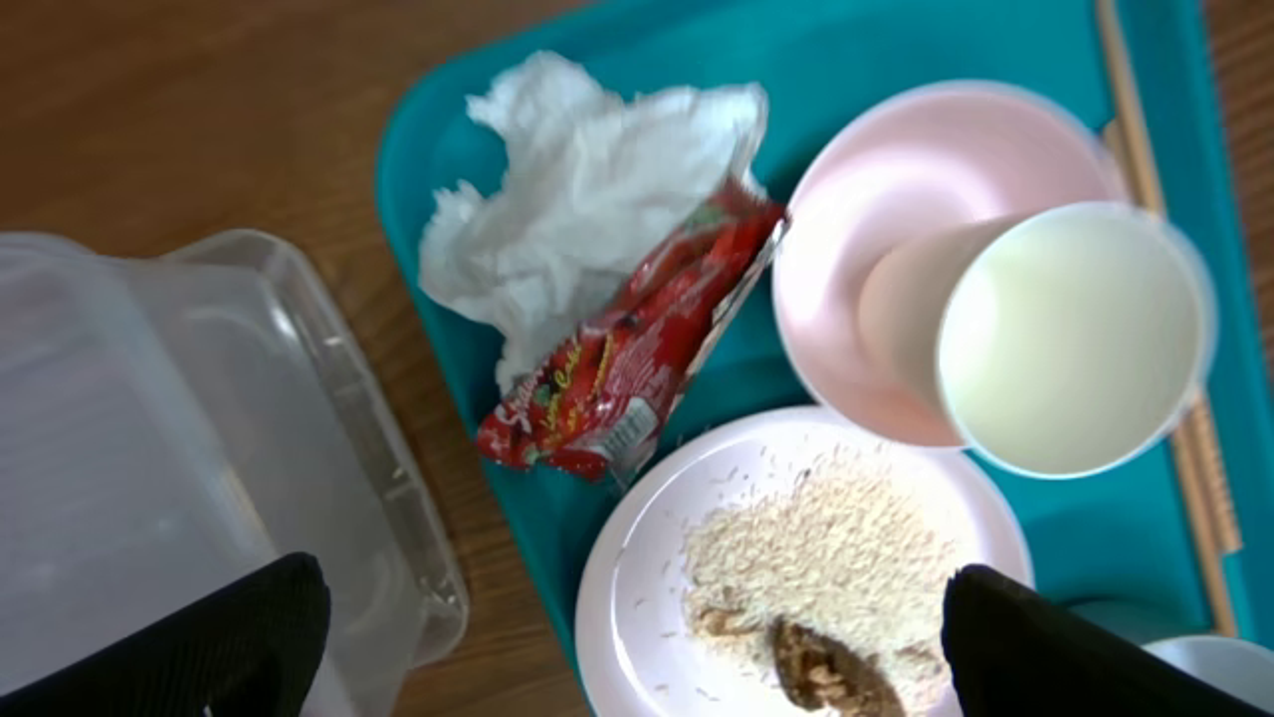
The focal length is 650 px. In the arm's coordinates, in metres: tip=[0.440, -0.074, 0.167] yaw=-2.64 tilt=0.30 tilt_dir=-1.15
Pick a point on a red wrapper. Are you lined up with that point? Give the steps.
Red wrapper: at (578, 419)
Spot straight below the gripper: (626, 391)
Gap right in the image ≈ -0.018 m
Gap up in the image ≈ -0.010 m
Image right, in the arm's axes = (cos(yaw), sin(yaw)) = (cos(-2.64), sin(-2.64)) = (-0.877, -0.481)
Image up, in the arm's axes = (-sin(yaw), cos(yaw)) = (0.481, -0.877)
Move = gap right × image right + gap up × image up = -0.018 × (-0.877, -0.481) + (-0.010) × (0.481, -0.877) = (0.011, 0.017) m
New position = tip + move = (0.440, -0.074) + (0.011, 0.017) = (0.451, -0.057) m
Length of the move = √(0.011² + 0.017²) = 0.02025 m
Lined up (within 0.02 m)? 0.02025 ≥ 0.02, so no
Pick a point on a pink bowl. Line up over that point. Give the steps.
Pink bowl: at (966, 152)
Spot straight below the gripper: (626, 391)
Gap right in the image ≈ 0.118 m
Gap up in the image ≈ 0.087 m
Image right, in the arm's axes = (cos(yaw), sin(yaw)) = (cos(-2.64), sin(-2.64)) = (-0.877, -0.481)
Image up, in the arm's axes = (-sin(yaw), cos(yaw)) = (0.481, -0.877)
Move = gap right × image right + gap up × image up = 0.118 × (-0.877, -0.481) + 0.087 × (0.481, -0.877) = (-0.062, -0.133) m
New position = tip + move = (0.440, -0.074) + (-0.062, -0.133) = (0.378, -0.207) m
Length of the move = √((-0.062)² + (-0.133)²) = 0.147 m
Lined up to begin with (within 0.02 m)? 0.147 ≥ 0.02, so no
